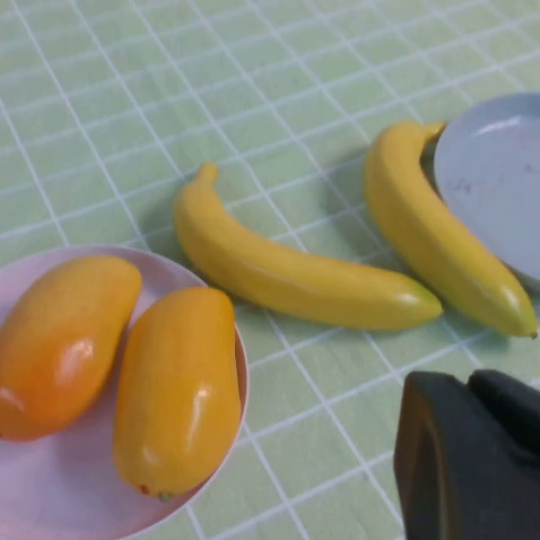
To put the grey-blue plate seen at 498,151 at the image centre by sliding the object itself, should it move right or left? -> Left
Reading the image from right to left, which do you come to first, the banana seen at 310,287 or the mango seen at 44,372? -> The banana
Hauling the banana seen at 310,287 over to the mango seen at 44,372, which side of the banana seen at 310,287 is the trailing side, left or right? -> Right
